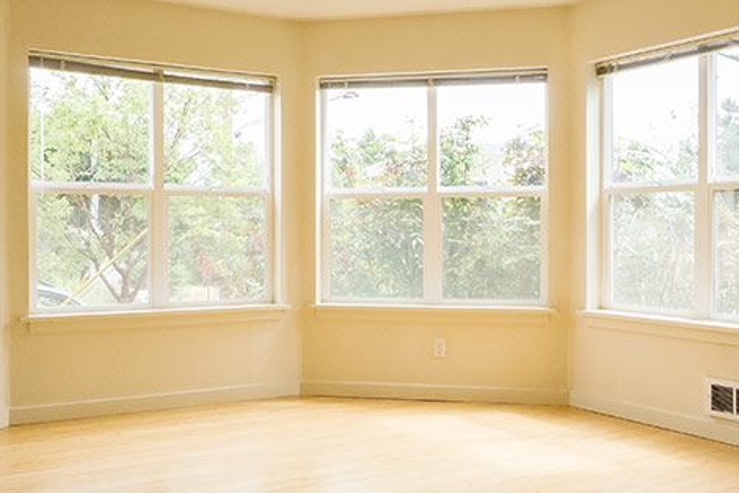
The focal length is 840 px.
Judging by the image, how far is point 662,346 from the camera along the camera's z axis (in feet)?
14.6

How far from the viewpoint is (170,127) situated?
16.9ft

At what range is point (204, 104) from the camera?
206 inches

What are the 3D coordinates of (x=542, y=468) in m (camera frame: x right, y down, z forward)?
(0.78, 1.00, 3.74)

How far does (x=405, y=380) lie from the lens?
5.37m

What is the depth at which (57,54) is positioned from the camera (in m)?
4.81

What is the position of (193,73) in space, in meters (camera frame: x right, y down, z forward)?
(-1.07, -1.06, 5.20)

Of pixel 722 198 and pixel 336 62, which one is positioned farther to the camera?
pixel 336 62

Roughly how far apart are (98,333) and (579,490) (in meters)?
2.90

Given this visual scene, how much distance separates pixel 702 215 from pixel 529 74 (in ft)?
4.69

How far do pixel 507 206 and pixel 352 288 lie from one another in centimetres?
114

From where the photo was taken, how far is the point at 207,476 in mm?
3720

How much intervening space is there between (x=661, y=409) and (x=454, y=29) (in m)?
2.57

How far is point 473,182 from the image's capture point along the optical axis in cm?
527

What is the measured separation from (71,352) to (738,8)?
4012mm

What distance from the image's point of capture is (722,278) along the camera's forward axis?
13.9ft

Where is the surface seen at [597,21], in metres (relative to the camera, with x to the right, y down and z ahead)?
(1.33, -1.31, 4.81)

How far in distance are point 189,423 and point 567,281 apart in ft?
7.73

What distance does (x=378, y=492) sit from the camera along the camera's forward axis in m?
3.45

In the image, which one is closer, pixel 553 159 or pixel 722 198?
pixel 722 198

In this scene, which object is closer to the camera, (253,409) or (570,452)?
(570,452)
